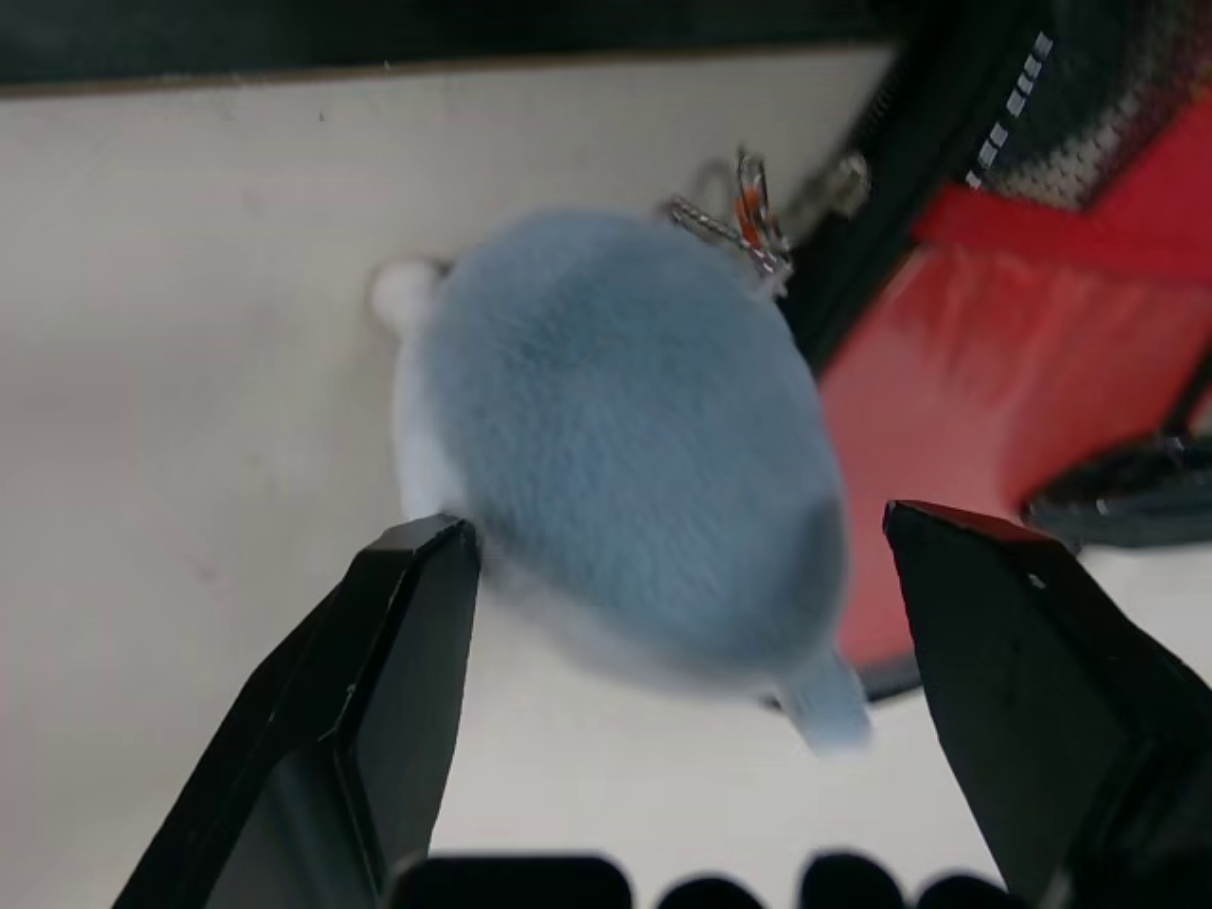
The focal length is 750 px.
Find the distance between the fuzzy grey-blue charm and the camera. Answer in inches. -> about 3.7 inches
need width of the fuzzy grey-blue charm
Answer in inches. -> about 2.3 inches
